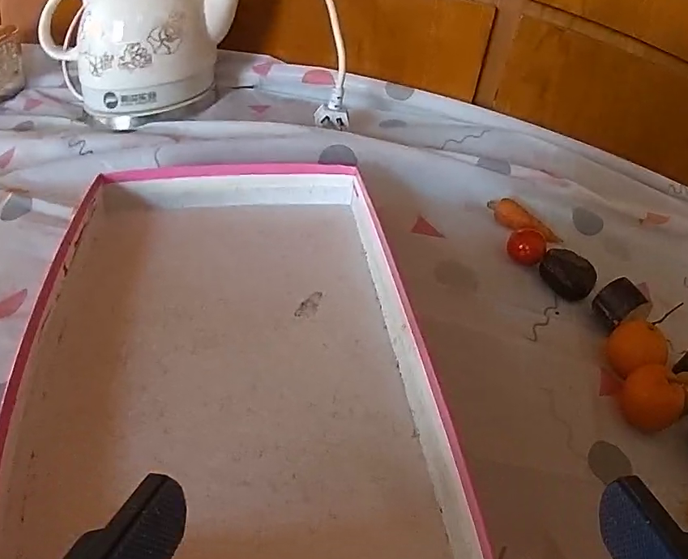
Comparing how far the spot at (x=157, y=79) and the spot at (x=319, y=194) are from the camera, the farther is the spot at (x=157, y=79).
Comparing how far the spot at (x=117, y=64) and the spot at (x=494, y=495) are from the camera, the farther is the spot at (x=117, y=64).
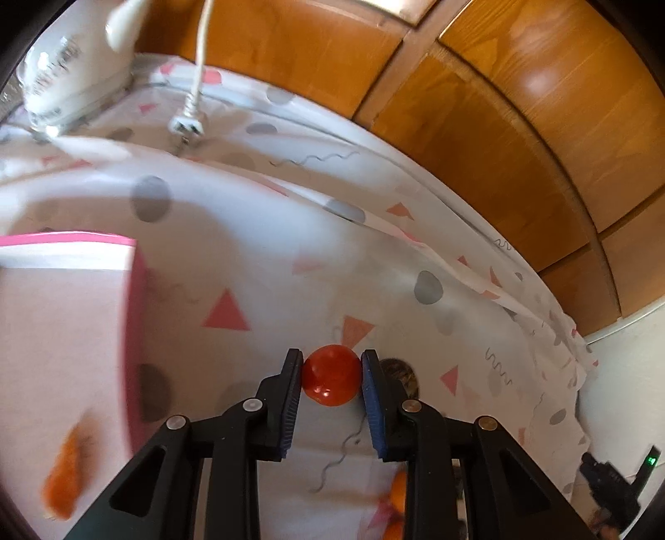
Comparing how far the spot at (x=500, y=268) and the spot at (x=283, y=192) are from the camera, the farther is the spot at (x=500, y=268).
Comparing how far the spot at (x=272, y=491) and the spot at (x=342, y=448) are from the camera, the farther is the spot at (x=342, y=448).
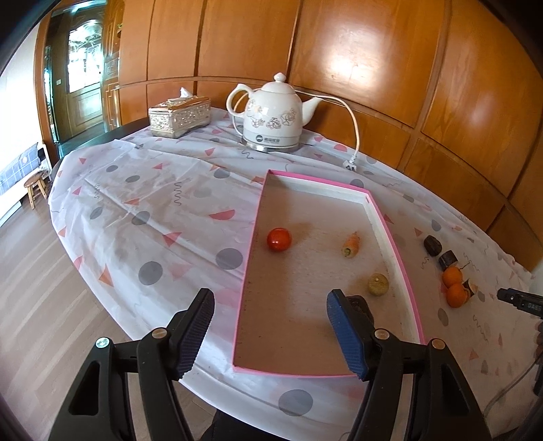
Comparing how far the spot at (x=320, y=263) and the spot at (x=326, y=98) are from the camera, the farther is the spot at (x=326, y=98).
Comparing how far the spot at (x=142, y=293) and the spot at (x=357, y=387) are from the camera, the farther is the spot at (x=142, y=293).
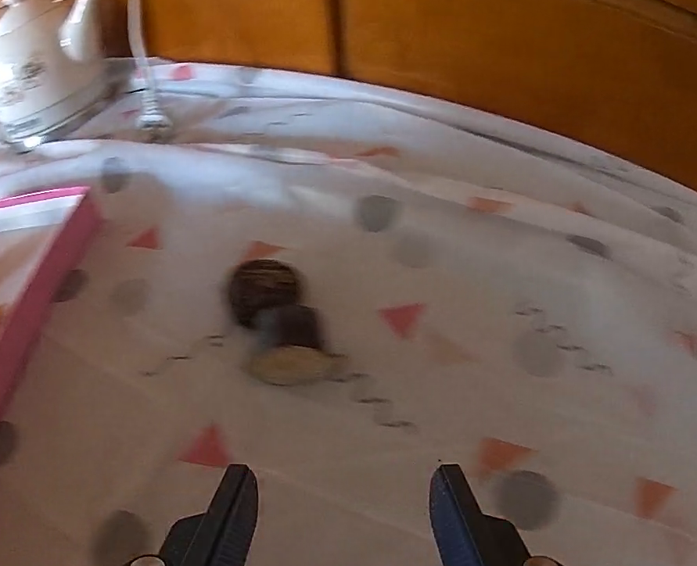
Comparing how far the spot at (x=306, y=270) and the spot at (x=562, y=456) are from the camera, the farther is the spot at (x=306, y=270).
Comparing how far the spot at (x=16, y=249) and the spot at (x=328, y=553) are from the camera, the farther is the spot at (x=16, y=249).
